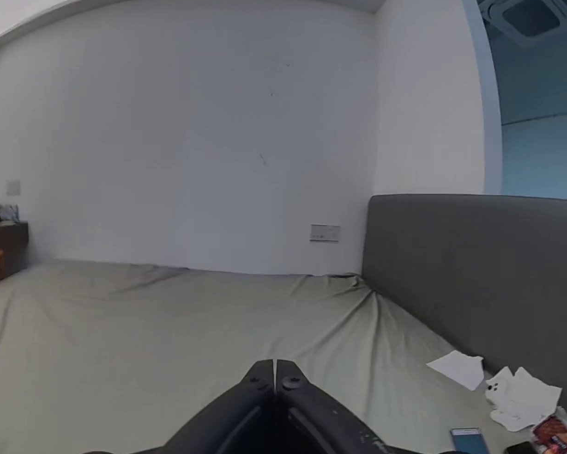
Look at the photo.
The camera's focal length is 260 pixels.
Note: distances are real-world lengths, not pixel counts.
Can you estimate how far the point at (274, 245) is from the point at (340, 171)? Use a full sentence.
Going straight from the point at (340, 171) to the point at (274, 245) covers 0.576 meters.
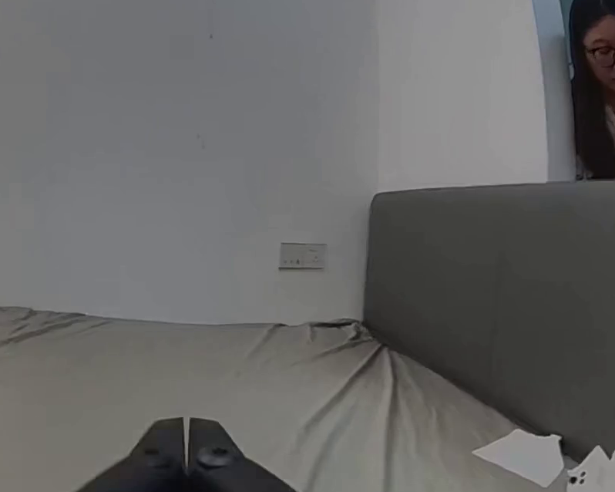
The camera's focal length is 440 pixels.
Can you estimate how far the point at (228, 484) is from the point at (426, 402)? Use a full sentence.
Going straight from the point at (426, 402) to the point at (228, 484) covers 0.991 meters.
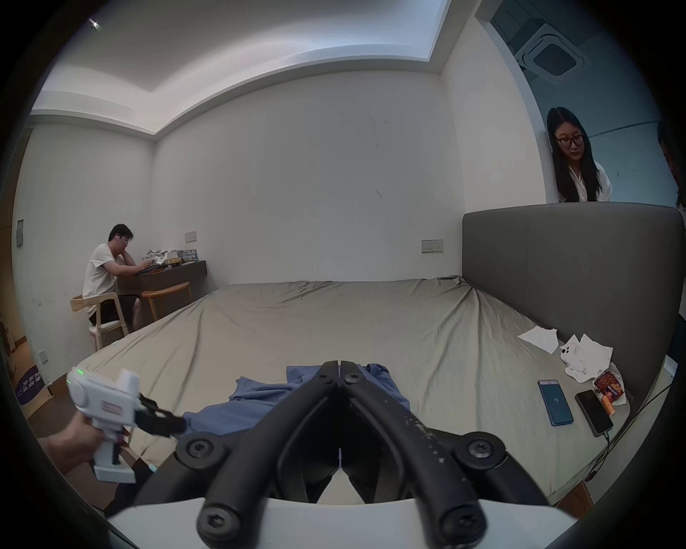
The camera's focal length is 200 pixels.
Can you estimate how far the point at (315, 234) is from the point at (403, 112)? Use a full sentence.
Going straight from the point at (403, 112) to the point at (315, 234) covers 1.235 meters.
